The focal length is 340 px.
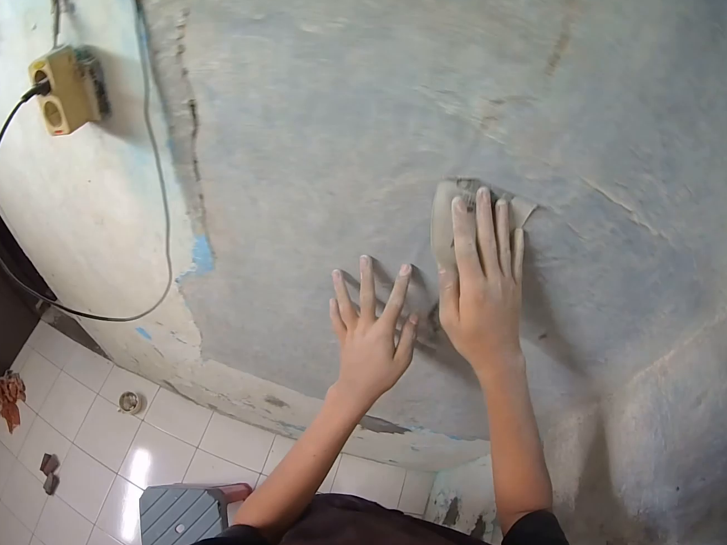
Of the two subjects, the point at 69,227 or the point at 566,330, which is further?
the point at 69,227

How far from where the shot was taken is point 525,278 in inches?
15.17

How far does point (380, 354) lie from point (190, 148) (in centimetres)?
33.0

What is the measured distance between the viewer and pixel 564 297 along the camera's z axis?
396 millimetres

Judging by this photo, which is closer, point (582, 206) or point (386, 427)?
point (582, 206)

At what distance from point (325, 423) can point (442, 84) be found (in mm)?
376

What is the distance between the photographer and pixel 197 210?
40.9 cm

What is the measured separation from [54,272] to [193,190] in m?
0.793

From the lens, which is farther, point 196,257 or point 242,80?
point 196,257

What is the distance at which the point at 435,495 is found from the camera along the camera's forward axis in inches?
46.95

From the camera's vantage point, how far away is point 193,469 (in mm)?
1141

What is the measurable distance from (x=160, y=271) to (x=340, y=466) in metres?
1.144

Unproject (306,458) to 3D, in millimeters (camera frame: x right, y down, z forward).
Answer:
(-60, 220, 355)

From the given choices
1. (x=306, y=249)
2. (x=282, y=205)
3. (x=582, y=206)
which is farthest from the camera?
(x=306, y=249)

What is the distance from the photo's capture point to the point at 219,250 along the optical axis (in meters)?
0.465

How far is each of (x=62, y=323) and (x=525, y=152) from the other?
6.853 feet

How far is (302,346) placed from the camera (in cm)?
62.8

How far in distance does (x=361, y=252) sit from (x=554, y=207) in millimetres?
232

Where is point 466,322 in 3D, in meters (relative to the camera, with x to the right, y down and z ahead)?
(0.102, 0.048, 0.323)

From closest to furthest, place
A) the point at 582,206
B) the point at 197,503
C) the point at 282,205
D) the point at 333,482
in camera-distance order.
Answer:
1. the point at 582,206
2. the point at 282,205
3. the point at 197,503
4. the point at 333,482

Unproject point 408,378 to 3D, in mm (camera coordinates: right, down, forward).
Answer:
(97, 215, 675)

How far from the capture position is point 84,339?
129.9cm

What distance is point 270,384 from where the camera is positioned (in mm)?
851
